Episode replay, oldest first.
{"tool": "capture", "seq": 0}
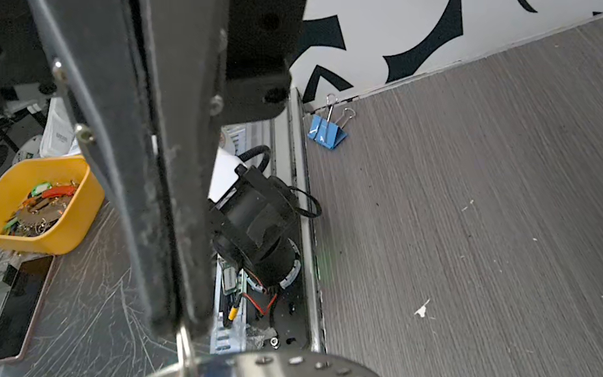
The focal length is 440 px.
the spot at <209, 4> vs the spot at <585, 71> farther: the spot at <585, 71>
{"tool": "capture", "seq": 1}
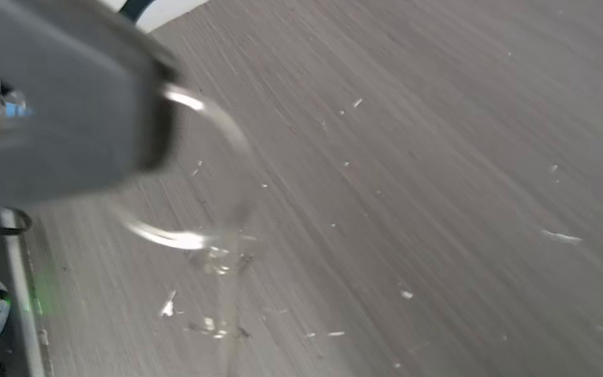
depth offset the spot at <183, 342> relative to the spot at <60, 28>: 27 cm
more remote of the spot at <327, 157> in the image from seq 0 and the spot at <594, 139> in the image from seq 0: the spot at <327, 157> in the image from seq 0
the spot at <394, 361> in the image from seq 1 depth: 31 cm
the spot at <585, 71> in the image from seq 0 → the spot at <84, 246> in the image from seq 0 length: 72 cm
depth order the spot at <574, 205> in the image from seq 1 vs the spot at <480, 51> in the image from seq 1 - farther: the spot at <480, 51> in the image from seq 1
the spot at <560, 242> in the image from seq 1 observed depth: 35 cm
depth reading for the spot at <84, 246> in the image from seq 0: 66 cm
